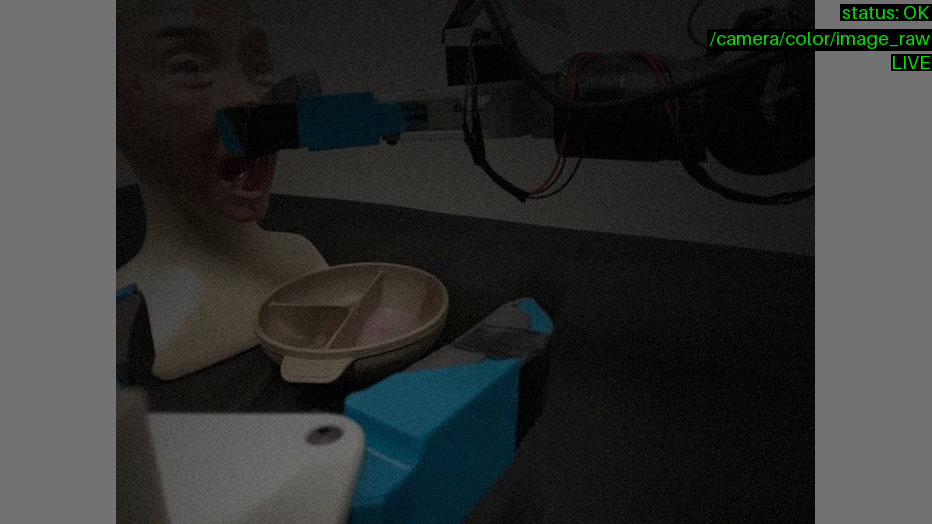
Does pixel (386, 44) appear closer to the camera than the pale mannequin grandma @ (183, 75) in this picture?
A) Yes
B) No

B)

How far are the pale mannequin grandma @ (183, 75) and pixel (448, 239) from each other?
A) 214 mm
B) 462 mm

B)

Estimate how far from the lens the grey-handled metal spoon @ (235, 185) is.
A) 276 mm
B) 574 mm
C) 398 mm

C)

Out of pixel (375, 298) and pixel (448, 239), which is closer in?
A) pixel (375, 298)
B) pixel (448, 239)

A)

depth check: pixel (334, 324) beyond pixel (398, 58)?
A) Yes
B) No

B)

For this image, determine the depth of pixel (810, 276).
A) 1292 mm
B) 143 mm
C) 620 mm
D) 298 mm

C)

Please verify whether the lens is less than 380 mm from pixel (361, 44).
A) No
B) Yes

A)

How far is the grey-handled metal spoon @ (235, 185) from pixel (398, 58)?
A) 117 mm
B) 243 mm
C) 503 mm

C)

